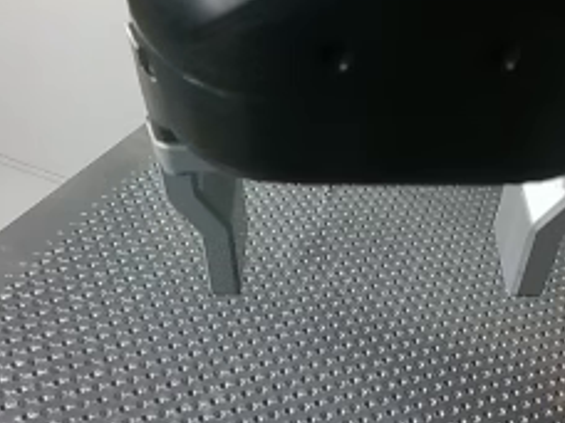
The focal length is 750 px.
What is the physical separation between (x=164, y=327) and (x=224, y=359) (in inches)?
2.56

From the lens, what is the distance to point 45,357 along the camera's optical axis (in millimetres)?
637

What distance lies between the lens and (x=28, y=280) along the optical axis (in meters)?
0.713

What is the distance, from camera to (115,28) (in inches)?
66.72

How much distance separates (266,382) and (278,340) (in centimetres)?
5.4

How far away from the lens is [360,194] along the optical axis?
36.47 inches

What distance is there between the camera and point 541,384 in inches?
27.34

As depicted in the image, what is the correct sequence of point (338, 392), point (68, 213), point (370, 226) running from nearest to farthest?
point (338, 392) → point (68, 213) → point (370, 226)

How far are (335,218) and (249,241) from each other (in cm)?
11.6

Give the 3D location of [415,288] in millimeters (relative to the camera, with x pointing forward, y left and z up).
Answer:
(789, -141, -81)

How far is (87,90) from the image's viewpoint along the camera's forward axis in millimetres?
1814

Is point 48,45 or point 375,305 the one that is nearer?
point 375,305

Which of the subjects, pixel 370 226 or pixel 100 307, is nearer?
pixel 100 307

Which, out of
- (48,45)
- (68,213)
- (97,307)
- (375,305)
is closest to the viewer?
(97,307)

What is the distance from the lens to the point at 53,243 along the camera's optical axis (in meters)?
0.761

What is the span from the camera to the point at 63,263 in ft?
2.428

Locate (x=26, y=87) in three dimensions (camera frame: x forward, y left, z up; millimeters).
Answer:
(1884, 621, 300)

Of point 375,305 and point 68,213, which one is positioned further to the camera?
point 68,213

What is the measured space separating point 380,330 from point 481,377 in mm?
105

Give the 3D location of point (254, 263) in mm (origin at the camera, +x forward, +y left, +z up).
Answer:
(783, 30, -54)

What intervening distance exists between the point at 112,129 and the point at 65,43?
22.1cm

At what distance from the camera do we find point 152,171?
897 millimetres

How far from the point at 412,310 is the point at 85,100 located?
1283 millimetres
